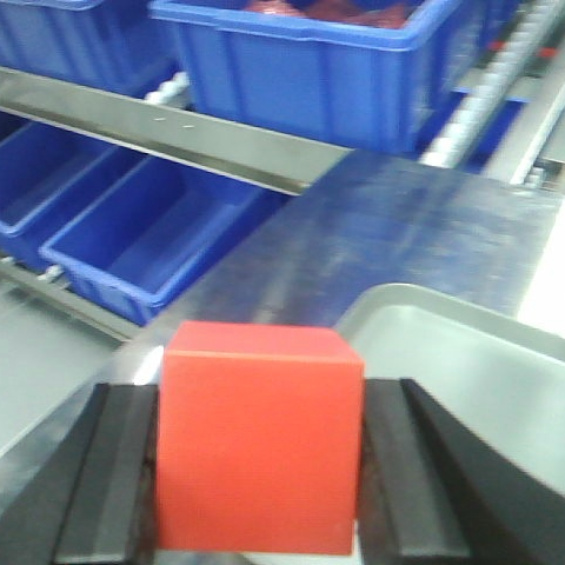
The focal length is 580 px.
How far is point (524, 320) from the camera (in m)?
0.430
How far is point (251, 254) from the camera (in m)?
0.519
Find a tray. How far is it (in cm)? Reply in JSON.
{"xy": [512, 390], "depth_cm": 37.4}
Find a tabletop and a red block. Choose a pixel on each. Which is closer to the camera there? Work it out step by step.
Tabletop: pixel (383, 225), depth ≈ 54.0 cm
Red block: pixel (259, 437), depth ≈ 10.2 cm
Depths: 10.2 < 54.0
Closer to the camera: red block
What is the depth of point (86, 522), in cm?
8.0
